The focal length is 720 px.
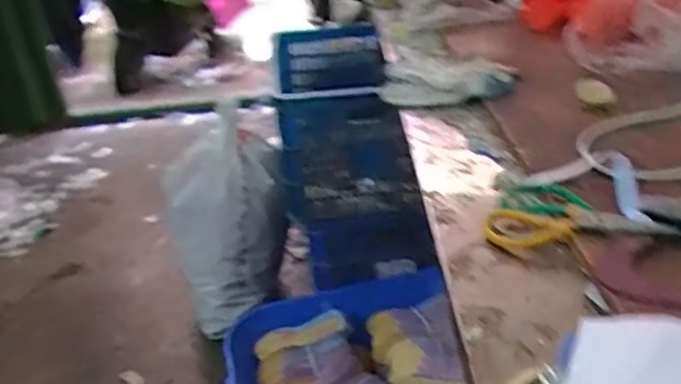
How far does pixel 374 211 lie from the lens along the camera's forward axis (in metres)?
1.629

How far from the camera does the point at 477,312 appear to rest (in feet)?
2.168

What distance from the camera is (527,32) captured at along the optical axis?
1.418 m

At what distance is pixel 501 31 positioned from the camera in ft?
4.649

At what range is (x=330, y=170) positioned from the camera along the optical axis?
1.603m

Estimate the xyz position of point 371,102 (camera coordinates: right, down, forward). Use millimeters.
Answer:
(68, -192, 1547)

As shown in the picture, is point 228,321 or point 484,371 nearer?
point 484,371

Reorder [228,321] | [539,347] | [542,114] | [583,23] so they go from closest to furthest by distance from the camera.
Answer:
[539,347] < [542,114] < [583,23] < [228,321]

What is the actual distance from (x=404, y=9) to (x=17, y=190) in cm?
166.2

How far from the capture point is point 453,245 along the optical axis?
74.8 cm

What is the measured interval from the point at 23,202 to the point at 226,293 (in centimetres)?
115.3

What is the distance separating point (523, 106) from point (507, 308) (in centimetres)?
48.1

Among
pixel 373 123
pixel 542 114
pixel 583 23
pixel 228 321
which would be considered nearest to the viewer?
pixel 542 114

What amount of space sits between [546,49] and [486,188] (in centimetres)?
67.4

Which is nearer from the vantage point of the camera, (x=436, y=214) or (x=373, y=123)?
(x=436, y=214)

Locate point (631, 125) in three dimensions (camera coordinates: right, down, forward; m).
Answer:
(0.381, -0.087, 0.938)

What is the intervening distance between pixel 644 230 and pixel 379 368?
979 millimetres

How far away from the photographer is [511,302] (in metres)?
0.669

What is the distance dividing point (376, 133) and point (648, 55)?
23.93 inches

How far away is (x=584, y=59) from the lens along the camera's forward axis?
110.4cm

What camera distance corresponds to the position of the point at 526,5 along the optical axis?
1.474 metres

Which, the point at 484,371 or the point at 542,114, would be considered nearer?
the point at 484,371

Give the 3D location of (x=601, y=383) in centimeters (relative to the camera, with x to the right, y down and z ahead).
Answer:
(18.2, 13.4, 50.3)
